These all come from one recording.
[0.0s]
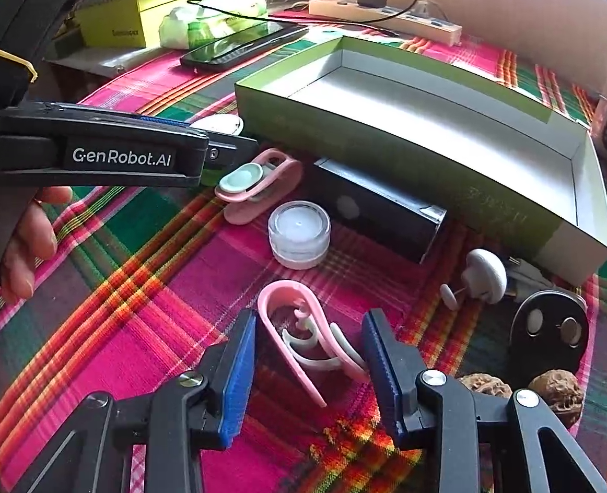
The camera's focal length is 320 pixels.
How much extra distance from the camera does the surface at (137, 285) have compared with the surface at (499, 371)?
The gap is 2.8 cm.

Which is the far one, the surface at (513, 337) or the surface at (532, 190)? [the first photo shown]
It would be the surface at (532, 190).

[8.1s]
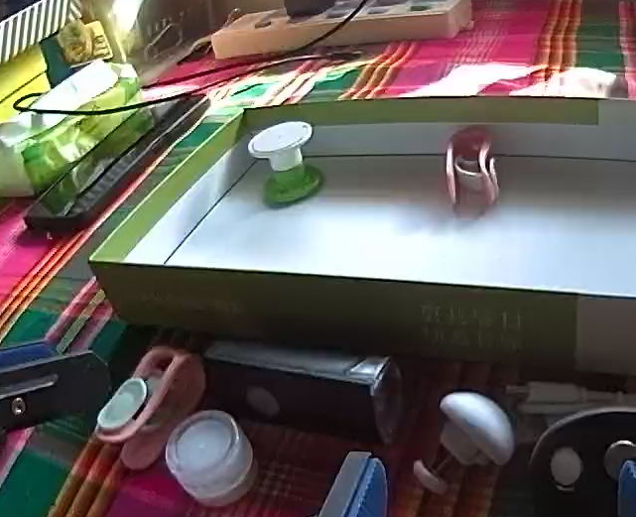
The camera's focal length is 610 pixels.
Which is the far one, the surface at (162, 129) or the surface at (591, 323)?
The surface at (162, 129), by depth.

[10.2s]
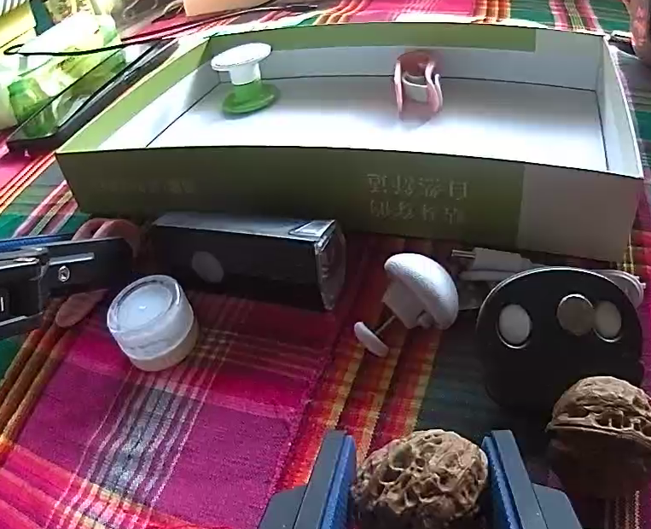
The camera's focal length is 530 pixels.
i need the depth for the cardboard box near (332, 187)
About 17.7 cm from the camera.

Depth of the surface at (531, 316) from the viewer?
About 12.5 cm.

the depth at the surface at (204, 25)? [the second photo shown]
The camera is 73.4 cm from the surface at (204, 25).

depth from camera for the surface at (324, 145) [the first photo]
The camera is 17.6 cm from the surface at (324, 145).

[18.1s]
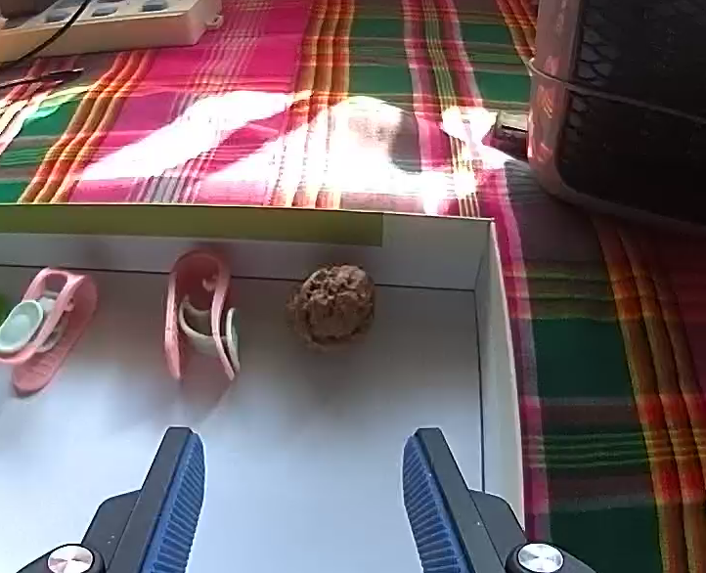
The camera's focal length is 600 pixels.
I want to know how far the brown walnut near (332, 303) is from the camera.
About 18.3 cm.

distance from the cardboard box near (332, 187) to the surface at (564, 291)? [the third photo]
8.5 cm

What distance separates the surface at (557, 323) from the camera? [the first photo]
The depth is 10.2 cm.

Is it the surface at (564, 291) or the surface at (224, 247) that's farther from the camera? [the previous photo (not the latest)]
My answer is the surface at (224, 247).

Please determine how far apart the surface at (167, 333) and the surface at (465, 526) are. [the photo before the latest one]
Somewhere around 10.2 cm.

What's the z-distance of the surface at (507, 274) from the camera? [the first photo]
Its depth is about 12.5 cm.

